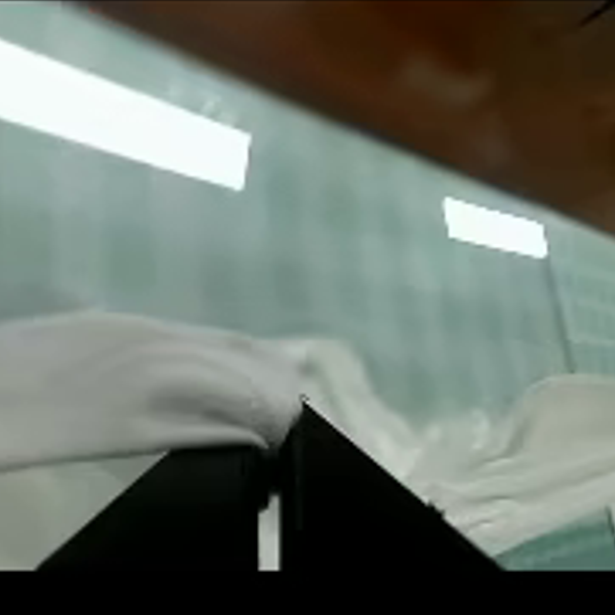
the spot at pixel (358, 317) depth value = 26.8 in.
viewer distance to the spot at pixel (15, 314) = 18.2 in.
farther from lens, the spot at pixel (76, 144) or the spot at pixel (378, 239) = The spot at pixel (378, 239).
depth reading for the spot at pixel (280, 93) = 27.7 in.
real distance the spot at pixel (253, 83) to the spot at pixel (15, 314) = 12.4 in.
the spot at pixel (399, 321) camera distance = 28.3 in.
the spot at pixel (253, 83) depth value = 26.8 in.
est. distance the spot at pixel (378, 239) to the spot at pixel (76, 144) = 12.0 in.
